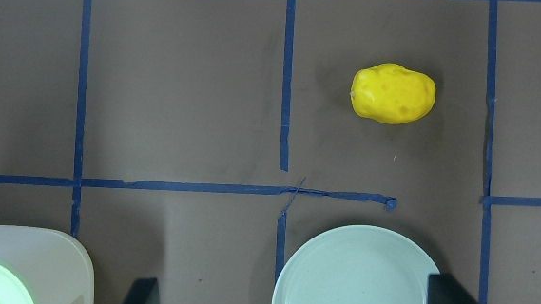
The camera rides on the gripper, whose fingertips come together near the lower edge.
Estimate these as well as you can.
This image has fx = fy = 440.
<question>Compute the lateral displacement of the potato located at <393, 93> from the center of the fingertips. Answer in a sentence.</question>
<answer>The side offset from the fingertips to the potato located at <393, 93> works out to 5.1 in to the right.</answer>
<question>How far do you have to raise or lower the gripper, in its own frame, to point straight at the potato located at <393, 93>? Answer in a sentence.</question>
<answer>The tool-frame vertical offset from the gripper line to the potato located at <393, 93> comes out to 2.6 in up.</answer>
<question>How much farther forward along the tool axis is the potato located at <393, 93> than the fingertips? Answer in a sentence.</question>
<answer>In the gripper's forward direction, the gap from the tips to the potato located at <393, 93> measures 12.1 in.</answer>
